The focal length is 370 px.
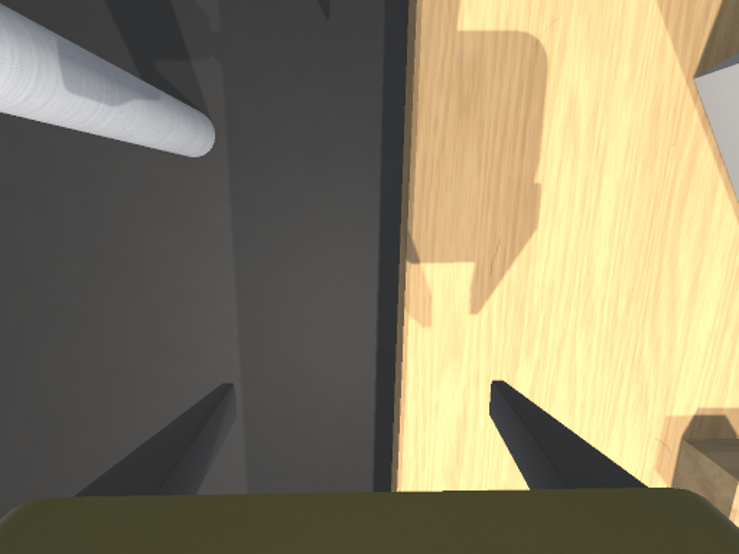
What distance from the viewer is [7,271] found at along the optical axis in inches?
30.85

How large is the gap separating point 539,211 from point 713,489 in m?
0.158

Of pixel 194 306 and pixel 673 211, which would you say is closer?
pixel 673 211

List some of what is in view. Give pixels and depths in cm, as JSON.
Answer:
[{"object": "block", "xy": [712, 472], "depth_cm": 17.8}]

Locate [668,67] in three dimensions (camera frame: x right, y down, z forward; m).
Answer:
(0.126, -0.088, 0.157)

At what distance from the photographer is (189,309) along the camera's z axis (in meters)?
0.815

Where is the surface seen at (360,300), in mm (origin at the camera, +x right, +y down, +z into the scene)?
(-21, 53, 825)

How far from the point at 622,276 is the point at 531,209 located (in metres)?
0.056

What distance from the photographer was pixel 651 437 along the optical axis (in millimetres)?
195

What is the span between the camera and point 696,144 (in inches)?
6.45

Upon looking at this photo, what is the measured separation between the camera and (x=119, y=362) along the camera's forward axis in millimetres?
835

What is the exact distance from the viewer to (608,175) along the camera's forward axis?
0.542ft

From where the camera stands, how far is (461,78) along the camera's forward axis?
155 mm

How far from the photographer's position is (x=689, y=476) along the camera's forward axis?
0.191 m

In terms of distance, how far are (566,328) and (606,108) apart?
0.324ft

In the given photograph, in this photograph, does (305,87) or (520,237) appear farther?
(305,87)

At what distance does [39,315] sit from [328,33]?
0.841 meters

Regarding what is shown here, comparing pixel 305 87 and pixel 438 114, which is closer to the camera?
pixel 438 114
